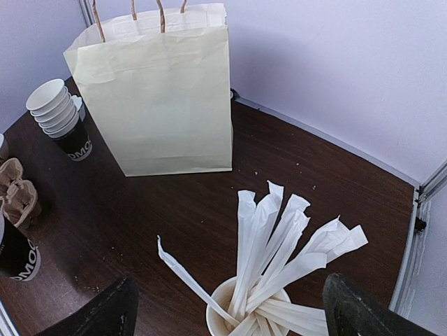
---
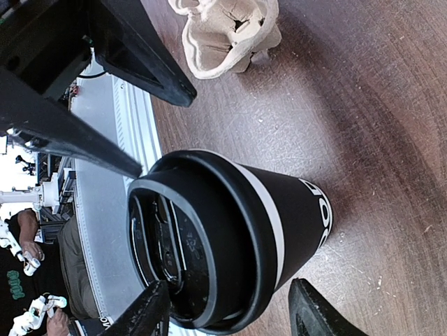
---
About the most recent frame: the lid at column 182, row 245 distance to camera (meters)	0.09
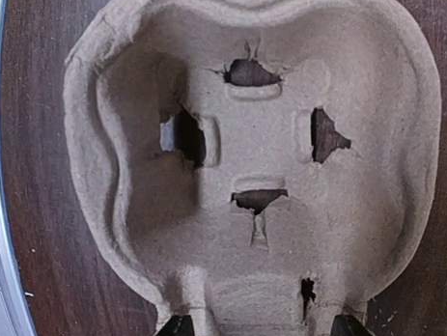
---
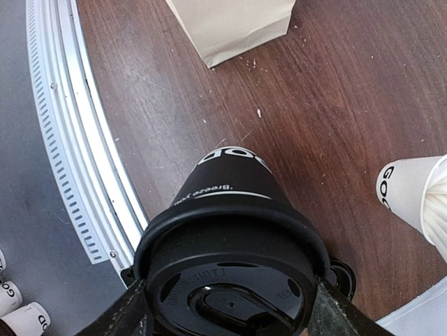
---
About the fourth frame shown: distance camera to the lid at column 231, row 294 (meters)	0.08
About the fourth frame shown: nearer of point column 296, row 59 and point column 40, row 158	point column 296, row 59
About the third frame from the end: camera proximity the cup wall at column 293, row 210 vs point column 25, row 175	cup wall at column 293, row 210
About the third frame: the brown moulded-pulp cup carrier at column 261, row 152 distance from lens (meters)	0.12
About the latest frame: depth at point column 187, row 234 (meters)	0.08
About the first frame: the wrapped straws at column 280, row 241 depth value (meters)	0.17
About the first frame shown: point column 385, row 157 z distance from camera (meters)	0.46
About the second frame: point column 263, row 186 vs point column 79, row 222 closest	point column 263, row 186
